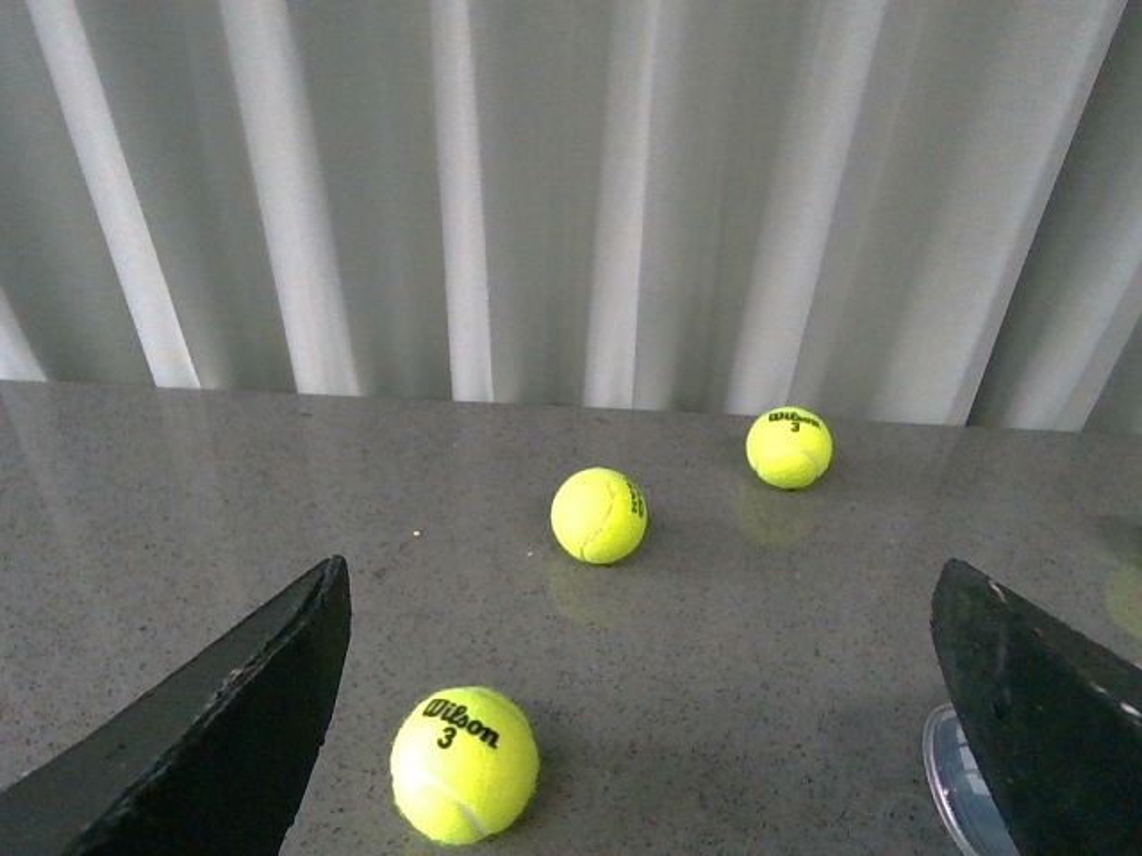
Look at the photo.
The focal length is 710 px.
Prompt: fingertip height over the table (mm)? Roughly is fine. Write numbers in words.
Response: two hundred sixty-eight millimetres

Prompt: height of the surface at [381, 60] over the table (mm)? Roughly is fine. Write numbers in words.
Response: three hundred two millimetres

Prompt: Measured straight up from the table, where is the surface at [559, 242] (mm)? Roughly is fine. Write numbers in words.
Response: one hundred sixty-two millimetres

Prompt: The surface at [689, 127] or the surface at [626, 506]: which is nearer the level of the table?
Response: the surface at [626, 506]

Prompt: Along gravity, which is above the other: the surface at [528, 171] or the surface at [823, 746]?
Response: the surface at [528, 171]

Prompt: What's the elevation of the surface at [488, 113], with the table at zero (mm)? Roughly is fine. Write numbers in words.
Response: two hundred seventy millimetres

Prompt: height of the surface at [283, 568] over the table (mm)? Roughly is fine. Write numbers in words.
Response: zero millimetres

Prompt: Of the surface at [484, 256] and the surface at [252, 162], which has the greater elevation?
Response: the surface at [252, 162]

